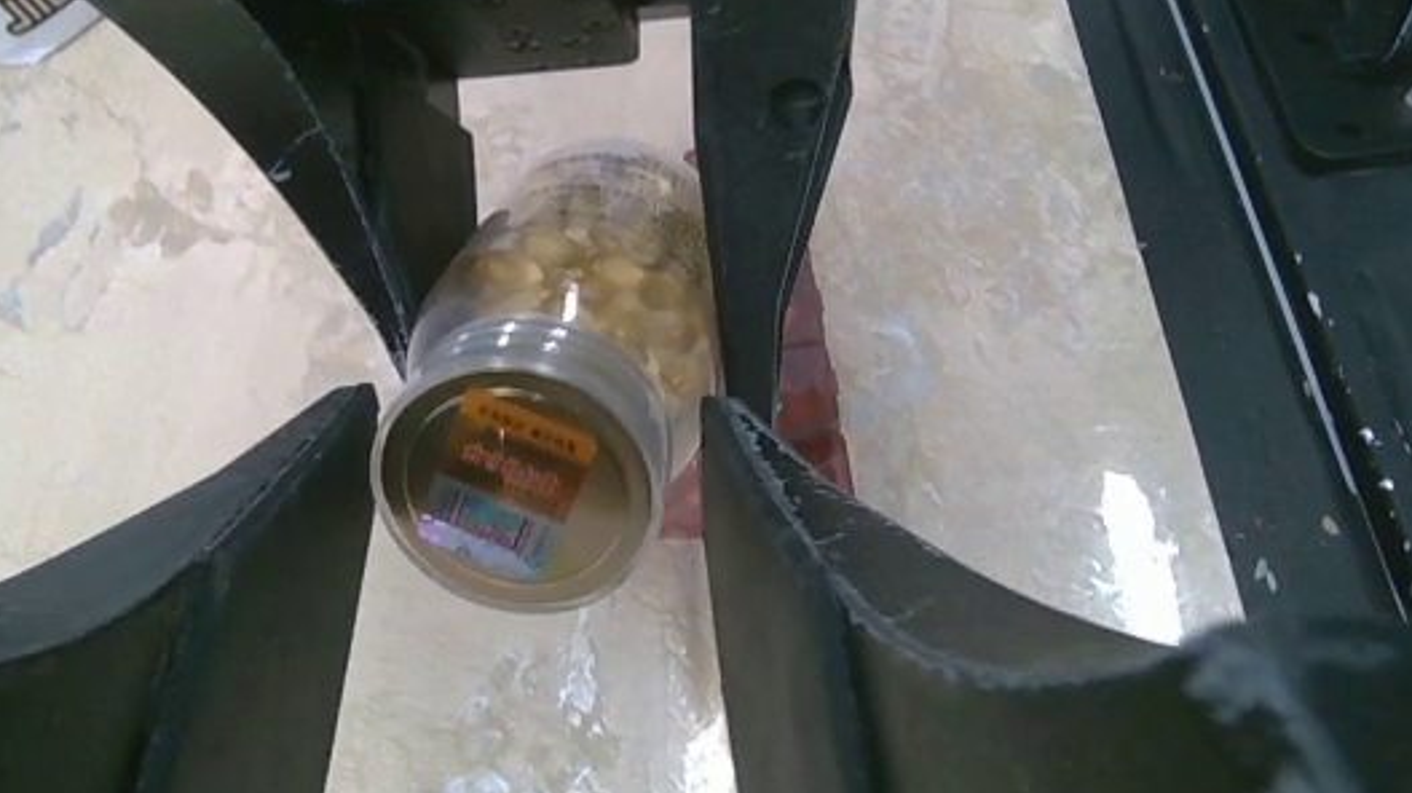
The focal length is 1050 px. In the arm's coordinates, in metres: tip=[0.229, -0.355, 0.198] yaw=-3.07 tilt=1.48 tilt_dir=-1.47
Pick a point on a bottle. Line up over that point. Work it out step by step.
Bottle: at (539, 427)
Spot straight below the gripper: (538, 427)
Gap right in the picture ≈ 0.005 m
Gap up in the picture ≈ -0.006 m
Picture right, in the arm's axes = (cos(yaw), sin(yaw)) = (cos(-3.07), sin(-3.07)) = (-0.997, -0.072)
Picture up, in the arm's axes = (-sin(yaw), cos(yaw)) = (0.072, -0.997)
Move = gap right * picture right + gap up * picture up = 0.005 * (-0.997, -0.072) + (-0.006) * (0.072, -0.997) = (-0.005, 0.006) m
Goal = tip + move = (0.229, -0.355) + (-0.005, 0.006) = (0.224, -0.349) m
Length of the move = sqrt((-0.005)^2 + 0.006^2) = 0.008 m
Lined up to begin with (within 0.02 m)? 0.008 < 0.02, so yes
